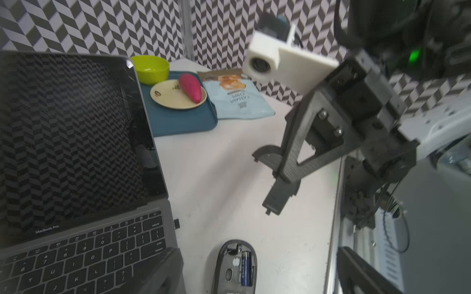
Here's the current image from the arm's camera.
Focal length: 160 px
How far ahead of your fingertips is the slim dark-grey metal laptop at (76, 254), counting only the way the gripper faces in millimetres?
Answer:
75 millimeters
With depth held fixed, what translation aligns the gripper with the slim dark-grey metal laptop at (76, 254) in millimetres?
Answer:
222 millimeters to the left, then 124 millimeters down
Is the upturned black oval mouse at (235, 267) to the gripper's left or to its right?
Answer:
left
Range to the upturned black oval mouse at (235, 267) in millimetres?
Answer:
239 millimeters
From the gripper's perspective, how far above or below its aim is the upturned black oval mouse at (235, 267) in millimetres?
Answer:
159 millimeters down
